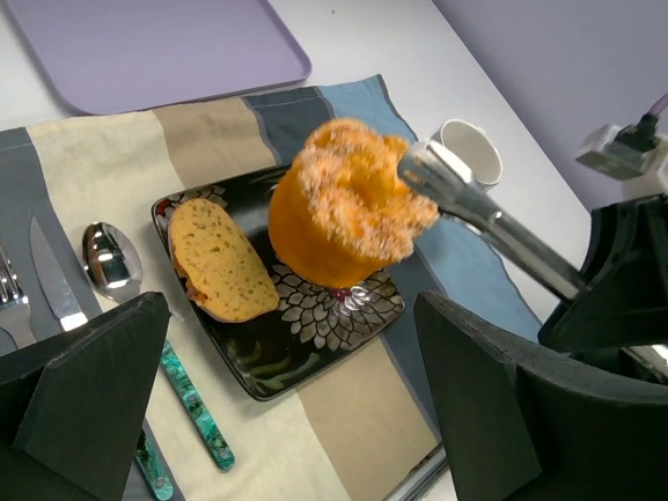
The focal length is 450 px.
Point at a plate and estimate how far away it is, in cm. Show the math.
Location: (317, 325)
Opposite edges: (219, 182), (335, 362)
Apparent size = √((335 - 219)² + (362 - 182)²) = 214 px
Actual size ≈ 19.3 cm
Depth = focal length × actual size / apparent size = 450 × 19.3 / 214 = 40.6 cm
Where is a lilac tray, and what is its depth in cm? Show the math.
Location: (126, 38)
Opposite edges: (28, 40), (295, 40)
Apparent size = 295 - 28 = 267 px
Actual size ≈ 30.7 cm
Depth = focal length × actual size / apparent size = 450 × 30.7 / 267 = 51.7 cm
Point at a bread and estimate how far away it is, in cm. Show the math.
Location: (229, 284)
Opposite edges: (185, 203), (246, 319)
Apparent size = √((246 - 185)² + (319 - 203)²) = 131 px
Actual size ≈ 10.8 cm
Depth = focal length × actual size / apparent size = 450 × 10.8 / 131 = 37.1 cm
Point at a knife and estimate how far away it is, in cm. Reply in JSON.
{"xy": [60, 296], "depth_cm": 33.4}
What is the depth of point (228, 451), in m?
0.330
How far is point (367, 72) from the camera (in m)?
0.639
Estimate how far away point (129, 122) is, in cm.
41.1
